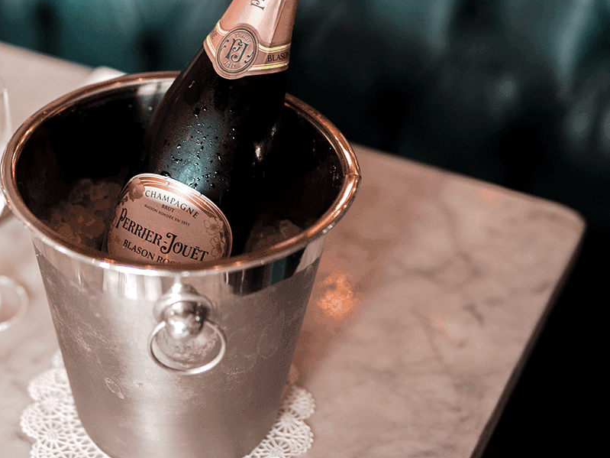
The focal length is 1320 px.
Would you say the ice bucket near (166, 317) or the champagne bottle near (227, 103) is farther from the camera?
The champagne bottle.
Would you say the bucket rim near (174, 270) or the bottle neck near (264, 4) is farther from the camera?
The bottle neck.
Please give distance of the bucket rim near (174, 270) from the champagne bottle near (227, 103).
It comes to 7.7 inches.
